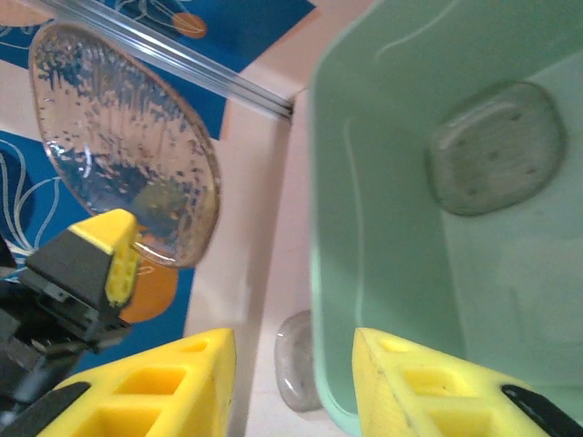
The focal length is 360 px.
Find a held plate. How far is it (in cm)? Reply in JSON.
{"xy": [128, 155], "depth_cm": 24.6}
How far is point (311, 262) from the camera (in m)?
0.318
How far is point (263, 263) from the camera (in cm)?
78.9
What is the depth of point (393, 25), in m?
0.343
